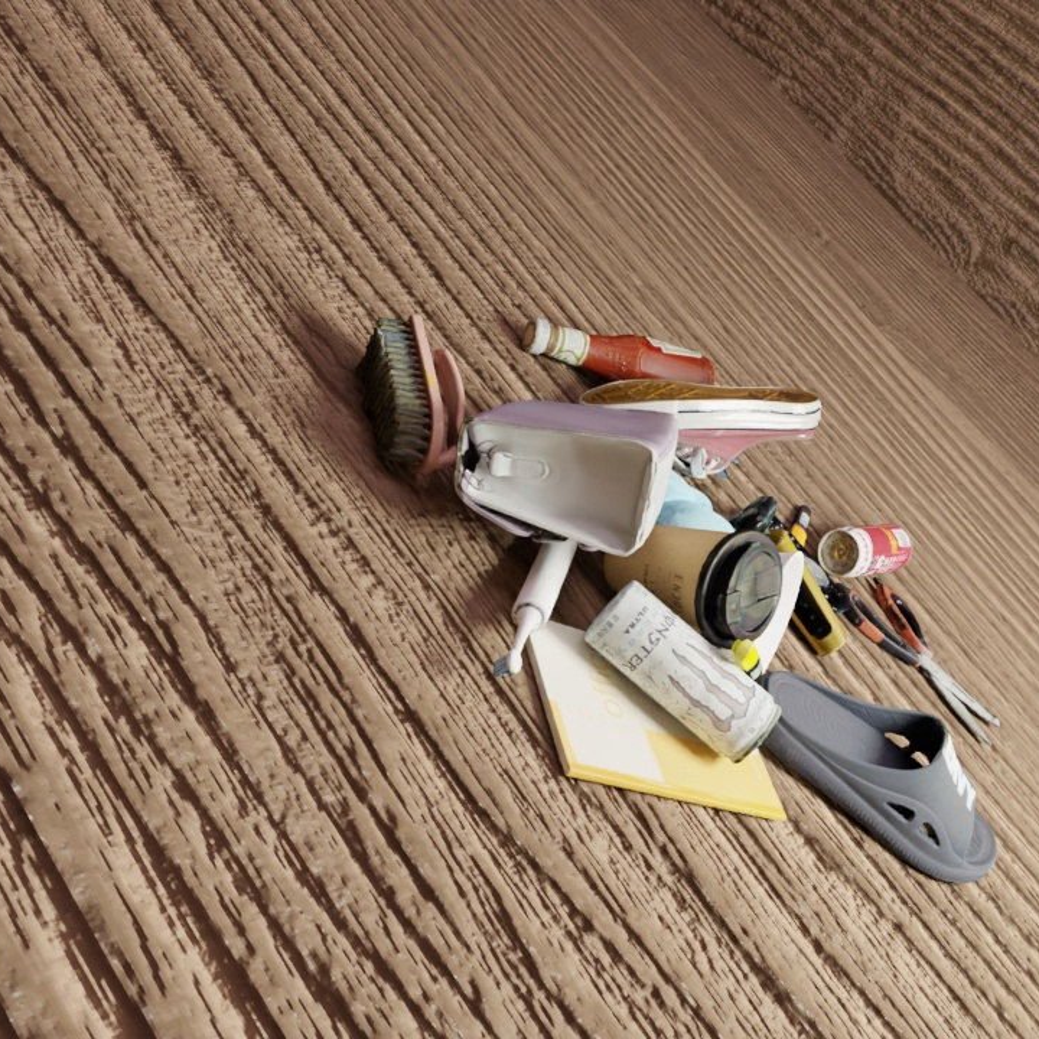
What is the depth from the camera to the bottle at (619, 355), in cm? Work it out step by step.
Opposite edges: (521, 340), (715, 373)
Actual span parallel to the image plane ≈ 19.6 cm
Span in pixels = √((715 − 521)² + (373 − 340)²) = 197 px
Focal length ≈ 1320 px
Depth = focal length × actual span / span in pixels = 1320 × 19.6 / 197 = 131.3 cm
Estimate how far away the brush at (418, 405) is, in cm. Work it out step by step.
Opposite edges: (386, 318), (428, 475)
Actual span parallel to the image plane ≈ 12.5 cm
Span in pixels = √((428 − 386)² + (475 − 318)²) = 163 px
Depth = focal length × actual span / span in pixels = 1320 × 12.5 / 163 = 101.2 cm
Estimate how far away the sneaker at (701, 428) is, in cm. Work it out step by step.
Opposite edges: (581, 399), (822, 414)
Actual span parallel to the image plane ≈ 23.3 cm
Span in pixels = √((822 − 581)² + (414 − 399)²) = 241 px
Depth = focal length × actual span / span in pixels = 1320 × 23.3 / 241 = 127.6 cm
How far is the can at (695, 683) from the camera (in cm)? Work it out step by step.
Opposite edges: (605, 607), (764, 741)
Actual span parallel to the image plane ≈ 15.2 cm
Span in pixels = √((764 − 605)² + (741 − 607)²) = 208 px
Depth = focal length × actual span / span in pixels = 1320 × 15.2 / 208 = 96.5 cm
